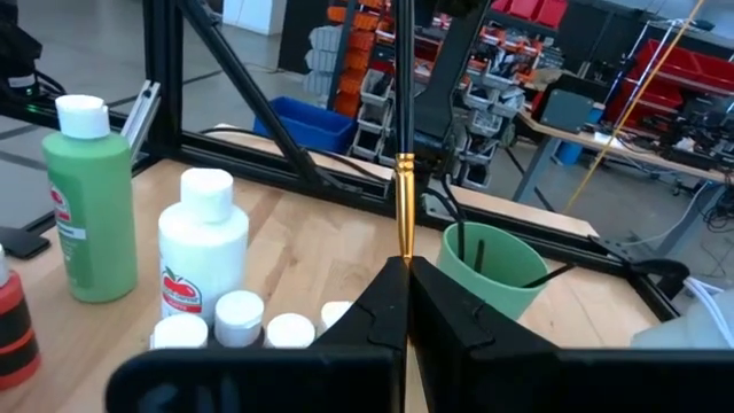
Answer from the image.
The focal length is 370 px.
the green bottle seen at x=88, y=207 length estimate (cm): 16.4
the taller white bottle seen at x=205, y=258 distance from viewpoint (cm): 20.7
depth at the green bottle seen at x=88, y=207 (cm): 26.2
